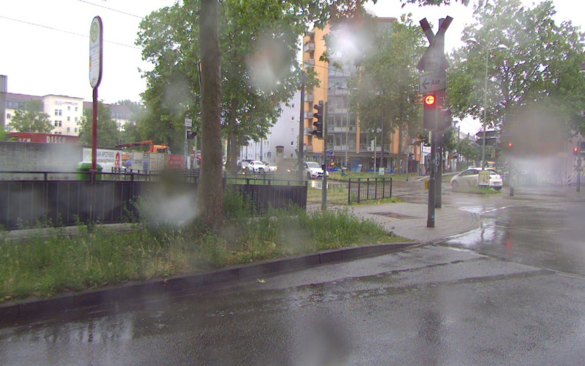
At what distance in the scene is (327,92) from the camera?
67.1 meters

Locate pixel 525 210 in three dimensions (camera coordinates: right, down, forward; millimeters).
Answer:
(7628, 840, 14797)

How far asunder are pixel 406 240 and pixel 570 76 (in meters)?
34.6

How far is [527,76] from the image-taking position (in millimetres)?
35896

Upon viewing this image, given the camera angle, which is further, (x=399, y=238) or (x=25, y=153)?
(x=25, y=153)

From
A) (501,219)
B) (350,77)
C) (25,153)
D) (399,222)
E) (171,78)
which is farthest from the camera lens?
(350,77)

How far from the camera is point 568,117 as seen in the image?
36.9 metres

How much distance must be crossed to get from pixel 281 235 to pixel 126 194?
2850mm

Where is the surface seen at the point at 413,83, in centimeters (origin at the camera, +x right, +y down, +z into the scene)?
(299, -239, 1090)

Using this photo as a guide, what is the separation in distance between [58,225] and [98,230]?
0.90m

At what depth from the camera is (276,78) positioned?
31.0 meters

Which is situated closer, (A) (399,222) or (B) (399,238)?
(B) (399,238)

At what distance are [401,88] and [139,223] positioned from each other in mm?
7404

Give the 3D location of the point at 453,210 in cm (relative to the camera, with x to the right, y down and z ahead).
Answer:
(503, 80, 1399)

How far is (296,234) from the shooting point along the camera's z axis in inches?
309

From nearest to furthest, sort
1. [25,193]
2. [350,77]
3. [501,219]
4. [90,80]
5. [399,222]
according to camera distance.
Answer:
1. [25,193]
2. [90,80]
3. [399,222]
4. [501,219]
5. [350,77]

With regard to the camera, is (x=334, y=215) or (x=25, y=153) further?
(x=25, y=153)

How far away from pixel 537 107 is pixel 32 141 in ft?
112

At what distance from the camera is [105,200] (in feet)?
24.1

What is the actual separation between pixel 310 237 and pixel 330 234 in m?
0.45

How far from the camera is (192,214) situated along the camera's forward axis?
672cm

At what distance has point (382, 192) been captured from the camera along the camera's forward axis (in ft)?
66.0

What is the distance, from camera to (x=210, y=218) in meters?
6.93
